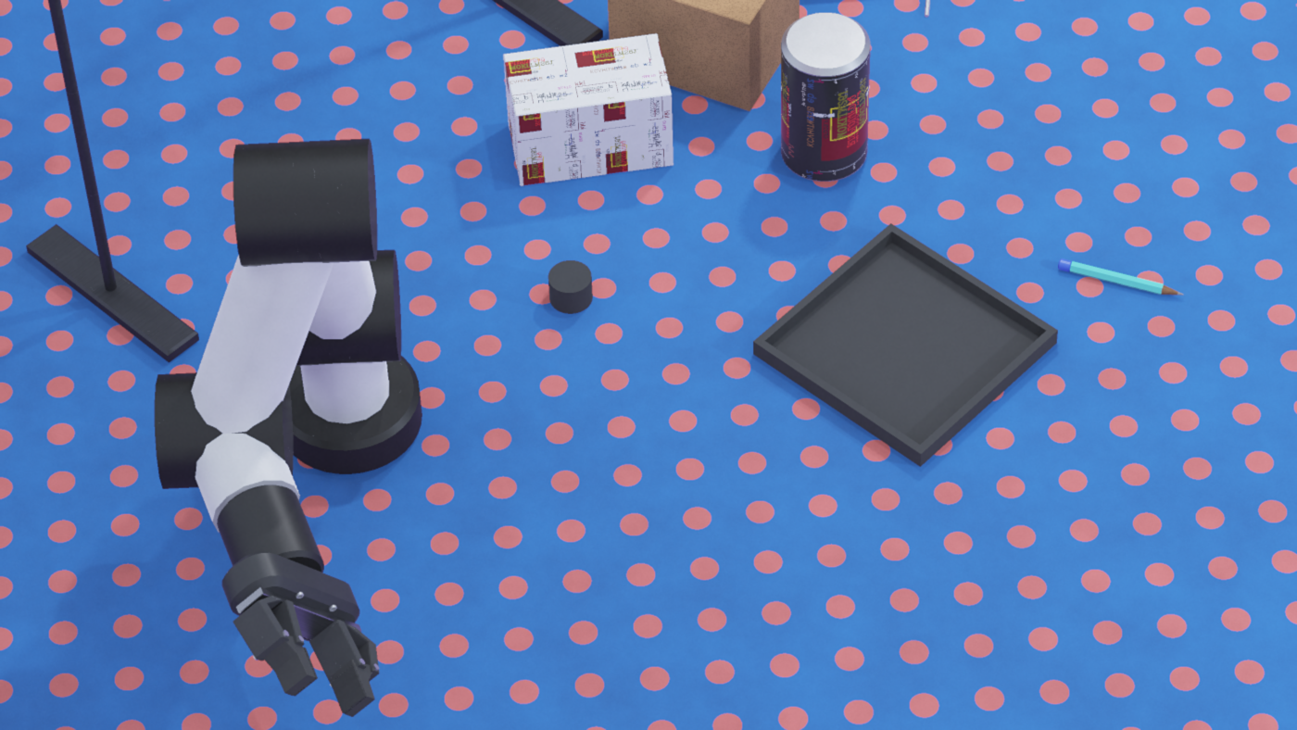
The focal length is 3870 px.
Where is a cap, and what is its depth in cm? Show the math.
Position in the image: (570, 286)
Edges: (570, 260), (570, 313)
Size in the image = 313 - 260 = 53 px
Real size ≈ 3.9 cm
Depth = focal length · real size / size in the image = 3870 · 3.9 / 53 = 284.8 cm
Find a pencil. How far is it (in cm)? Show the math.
Position in the image: (1115, 278)
Edges: (1058, 263), (1182, 294)
Size in the image = √((1182 - 1058)² + (294 - 263)²) = 128 px
Real size ≈ 9.4 cm
Depth = focal length · real size / size in the image = 3870 · 9.4 / 128 = 284.2 cm
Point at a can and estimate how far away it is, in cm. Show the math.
Position in the image: (824, 96)
Edges: (825, 13), (825, 181)
Size in the image = 181 - 13 = 168 px
Real size ≈ 13.2 cm
Depth = focal length · real size / size in the image = 3870 · 13.2 / 168 = 304.1 cm
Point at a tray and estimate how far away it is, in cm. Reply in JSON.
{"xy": [905, 344], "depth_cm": 282.9}
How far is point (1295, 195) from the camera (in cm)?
291.8
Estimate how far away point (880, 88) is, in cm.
300.1
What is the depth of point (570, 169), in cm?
293.7
